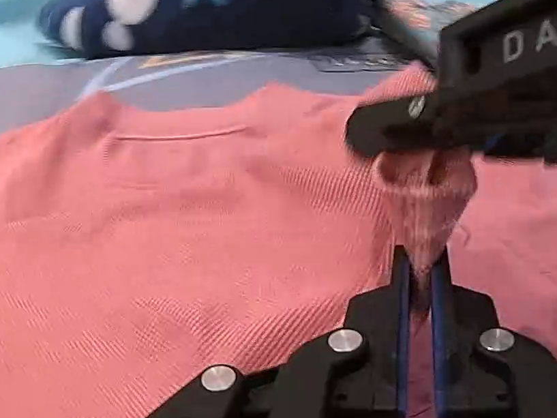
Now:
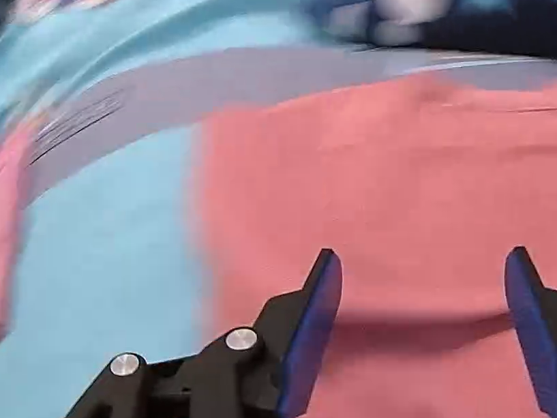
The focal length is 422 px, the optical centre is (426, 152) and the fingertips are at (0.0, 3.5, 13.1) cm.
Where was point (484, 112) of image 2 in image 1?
[143, 146]
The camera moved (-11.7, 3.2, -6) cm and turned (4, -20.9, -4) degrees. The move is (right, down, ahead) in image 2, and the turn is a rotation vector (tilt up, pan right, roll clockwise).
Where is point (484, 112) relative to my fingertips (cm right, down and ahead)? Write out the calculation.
Same point in image 1: (143, 146)
Lens distortion: too large to triangulate
Depth by eye ≈ 30.4 cm
Right of the camera = (x - centre x) × depth / focal length = (484 - 426) × 30.4 / 422 = 4.2 cm
Down from the camera = (y - centre y) × depth / focal length = (112 - 152) × 30.4 / 422 = -2.9 cm
Offset = (right, down, depth) - fingertips = (4.2, -2.9, 30.4) - (0.0, 3.5, 13.1) = (4.2, -6.4, 17.3) cm
Would closing now pinch that exact spot? no
